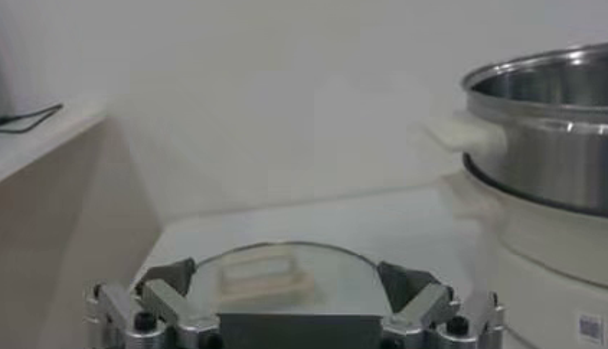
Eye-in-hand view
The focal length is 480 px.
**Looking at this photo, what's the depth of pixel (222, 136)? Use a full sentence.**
The camera sees pixel (222, 136) at a depth of 75.7cm.

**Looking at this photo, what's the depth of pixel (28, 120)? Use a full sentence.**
The camera sees pixel (28, 120) at a depth of 69.1cm.

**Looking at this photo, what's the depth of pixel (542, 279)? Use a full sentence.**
The camera sees pixel (542, 279) at a depth of 38.5cm.

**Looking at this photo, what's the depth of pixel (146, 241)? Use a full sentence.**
The camera sees pixel (146, 241) at a depth of 82.8cm.

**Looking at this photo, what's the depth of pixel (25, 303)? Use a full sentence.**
The camera sees pixel (25, 303) at a depth of 88.2cm.

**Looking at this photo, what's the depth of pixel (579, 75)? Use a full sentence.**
The camera sees pixel (579, 75) at a depth of 50.0cm.

